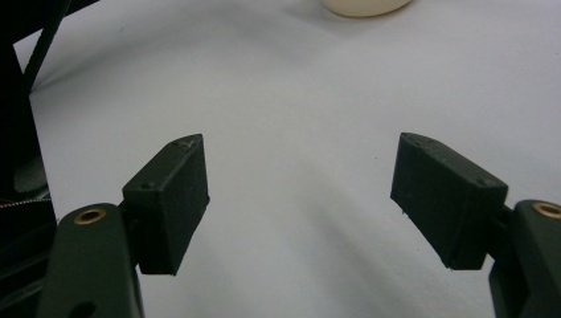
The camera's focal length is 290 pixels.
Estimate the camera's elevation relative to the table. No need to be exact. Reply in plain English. The lens's height over the table is 15 centimeters.
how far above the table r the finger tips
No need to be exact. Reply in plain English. The fingertips are 6 centimeters off the table.
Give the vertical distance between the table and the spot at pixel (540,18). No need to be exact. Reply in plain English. Relative to the table, the height of the spot at pixel (540,18) is 0 centimeters.
